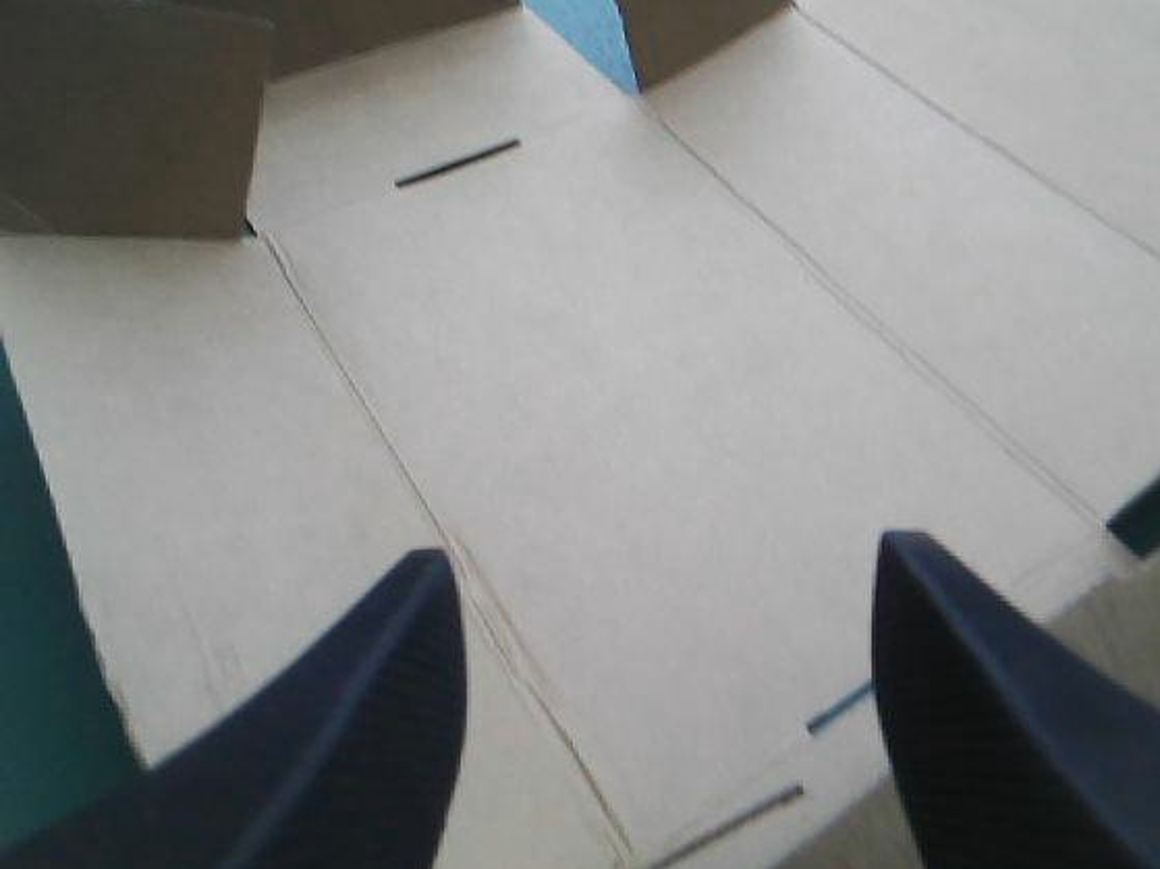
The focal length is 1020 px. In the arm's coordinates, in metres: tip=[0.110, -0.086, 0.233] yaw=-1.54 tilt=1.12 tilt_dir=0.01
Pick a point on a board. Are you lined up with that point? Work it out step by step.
Board: pixel (625, 355)
Spot straight below the gripper: below the picture
Offset right in the picture ≈ -0.005 m
Offset up in the picture ≈ 0.197 m
Picture right, in the arm's axes = (cos(yaw), sin(yaw)) = (cos(-1.54), sin(-1.54)) = (0.031, -1.000)
Picture up, in the arm's axes = (-sin(yaw), cos(yaw)) = (1.000, 0.031)
Move = offset right × picture right + offset up × picture up = -0.005 × (0.031, -1.000) + 0.197 × (1.000, 0.031) = (0.197, 0.011) m
Target = tip + move = (0.110, -0.086) + (0.197, 0.011) = (0.307, -0.075) m
Distance to move = √(0.197² + 0.011²) = 0.197 m
Lined up (within 0.02 m)? 0.197 ≥ 0.02, so no
